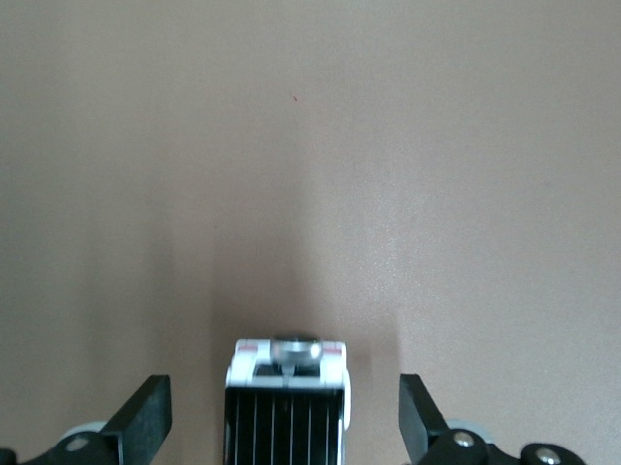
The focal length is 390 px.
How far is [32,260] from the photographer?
0.182 meters

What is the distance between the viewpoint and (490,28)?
7.45 inches

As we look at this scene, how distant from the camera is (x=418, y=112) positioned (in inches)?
7.35

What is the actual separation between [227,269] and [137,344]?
55 millimetres

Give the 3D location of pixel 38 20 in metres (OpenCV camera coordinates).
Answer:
(-0.132, -0.103, 0.188)

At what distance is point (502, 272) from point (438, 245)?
3.3cm

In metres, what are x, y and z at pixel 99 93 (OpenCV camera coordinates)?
(-0.102, -0.067, 0.186)

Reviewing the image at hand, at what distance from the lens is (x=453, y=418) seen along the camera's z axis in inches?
7.06

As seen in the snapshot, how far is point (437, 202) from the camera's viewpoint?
0.185m

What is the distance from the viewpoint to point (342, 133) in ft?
0.610

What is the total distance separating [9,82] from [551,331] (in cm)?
28.5

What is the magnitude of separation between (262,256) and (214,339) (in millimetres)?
45

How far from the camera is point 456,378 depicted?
0.592ft

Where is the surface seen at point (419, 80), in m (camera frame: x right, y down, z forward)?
(0.053, -0.074, 0.188)

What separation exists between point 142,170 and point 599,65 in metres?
0.227

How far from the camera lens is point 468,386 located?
0.591 feet

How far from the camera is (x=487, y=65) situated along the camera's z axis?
0.188 m

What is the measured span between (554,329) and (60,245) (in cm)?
23.7
